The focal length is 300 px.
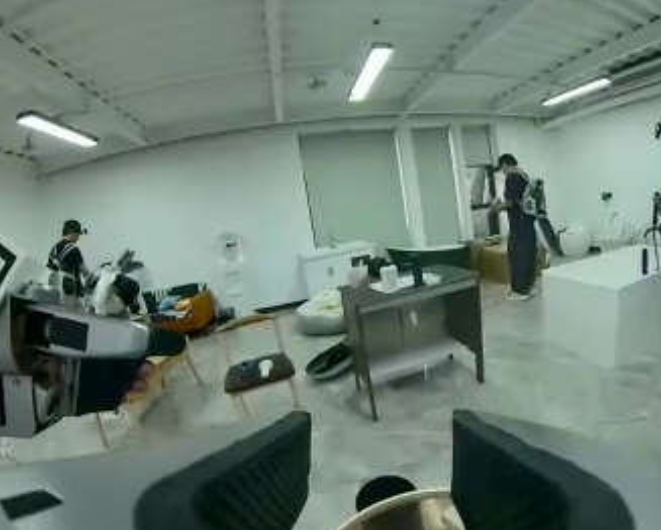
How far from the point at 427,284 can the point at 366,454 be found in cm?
100.0

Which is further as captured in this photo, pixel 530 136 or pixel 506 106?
pixel 530 136

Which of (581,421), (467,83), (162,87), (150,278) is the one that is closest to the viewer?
(581,421)

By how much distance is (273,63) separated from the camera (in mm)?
2609

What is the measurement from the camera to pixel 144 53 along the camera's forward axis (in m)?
2.252

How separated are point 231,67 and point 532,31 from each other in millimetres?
3232

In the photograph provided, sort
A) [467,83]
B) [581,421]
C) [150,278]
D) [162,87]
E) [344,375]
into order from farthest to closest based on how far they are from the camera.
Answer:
1. [150,278]
2. [467,83]
3. [162,87]
4. [344,375]
5. [581,421]

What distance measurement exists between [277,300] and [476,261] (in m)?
3.213

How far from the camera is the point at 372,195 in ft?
15.909

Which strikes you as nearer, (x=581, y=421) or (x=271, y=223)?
(x=581, y=421)

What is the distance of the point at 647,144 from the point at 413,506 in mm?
5649

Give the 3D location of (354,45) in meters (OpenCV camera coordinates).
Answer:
(0.185, -2.258, 2.722)

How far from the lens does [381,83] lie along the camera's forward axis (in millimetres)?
3804

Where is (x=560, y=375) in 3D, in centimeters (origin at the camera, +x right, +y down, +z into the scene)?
(151.3, 75.4, 160.4)

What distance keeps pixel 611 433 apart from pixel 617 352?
2.283ft

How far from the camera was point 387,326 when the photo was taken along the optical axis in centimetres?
211.9

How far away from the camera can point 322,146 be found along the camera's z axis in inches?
183.64

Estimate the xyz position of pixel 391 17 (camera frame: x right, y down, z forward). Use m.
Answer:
(0.472, -2.242, 2.247)

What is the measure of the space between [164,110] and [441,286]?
13.170ft

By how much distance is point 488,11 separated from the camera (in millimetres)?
2063

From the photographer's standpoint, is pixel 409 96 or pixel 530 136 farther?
pixel 530 136

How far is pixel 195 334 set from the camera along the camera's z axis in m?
4.048

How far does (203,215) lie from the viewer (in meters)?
4.437
